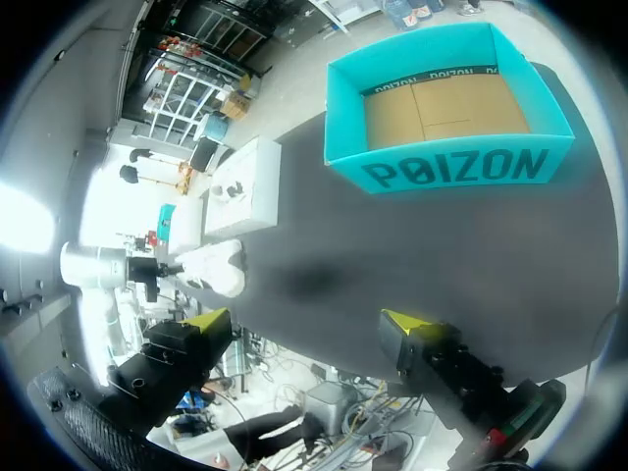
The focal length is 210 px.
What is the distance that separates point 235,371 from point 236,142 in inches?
121.04

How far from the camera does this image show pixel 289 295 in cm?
55.8

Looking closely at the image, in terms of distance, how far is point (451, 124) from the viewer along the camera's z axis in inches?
11.71

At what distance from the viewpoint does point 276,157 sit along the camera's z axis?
2.150 feet

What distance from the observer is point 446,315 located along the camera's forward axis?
288 millimetres

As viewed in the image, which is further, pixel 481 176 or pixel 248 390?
pixel 248 390

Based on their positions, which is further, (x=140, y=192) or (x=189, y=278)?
(x=140, y=192)

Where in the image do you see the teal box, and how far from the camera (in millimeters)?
(451, 167), 240 millimeters

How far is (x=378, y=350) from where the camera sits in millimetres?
365

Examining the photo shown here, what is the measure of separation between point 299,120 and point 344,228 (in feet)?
5.931

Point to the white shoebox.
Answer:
(246,187)

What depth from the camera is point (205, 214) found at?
1121mm

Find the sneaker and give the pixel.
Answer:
[211, 270]

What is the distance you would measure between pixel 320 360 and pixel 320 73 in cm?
248.9

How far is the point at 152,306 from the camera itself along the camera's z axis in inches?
120.62

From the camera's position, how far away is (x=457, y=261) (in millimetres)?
290

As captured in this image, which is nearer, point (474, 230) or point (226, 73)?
point (474, 230)

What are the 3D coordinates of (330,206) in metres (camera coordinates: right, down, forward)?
(0.055, -0.073, 0.501)

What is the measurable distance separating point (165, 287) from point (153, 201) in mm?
1864

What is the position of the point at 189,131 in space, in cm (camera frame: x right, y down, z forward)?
(-281.4, -249.7, 391.6)
